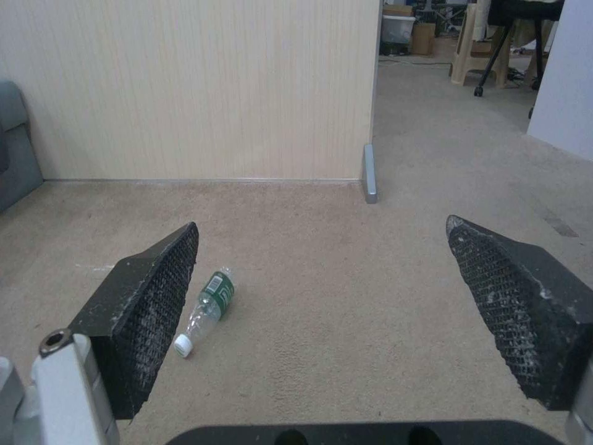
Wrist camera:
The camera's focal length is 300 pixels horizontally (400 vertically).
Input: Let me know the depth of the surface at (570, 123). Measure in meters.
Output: roughly 1.211 m
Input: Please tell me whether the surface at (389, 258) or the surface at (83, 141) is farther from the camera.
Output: the surface at (83, 141)
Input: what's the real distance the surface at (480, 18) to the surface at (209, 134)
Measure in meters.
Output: roughly 1.938 m
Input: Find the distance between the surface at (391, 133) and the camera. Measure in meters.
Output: roughly 1.456 m
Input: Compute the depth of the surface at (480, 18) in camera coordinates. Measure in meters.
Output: roughly 1.975 m
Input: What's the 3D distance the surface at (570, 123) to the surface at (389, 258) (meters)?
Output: roughly 1.044 m
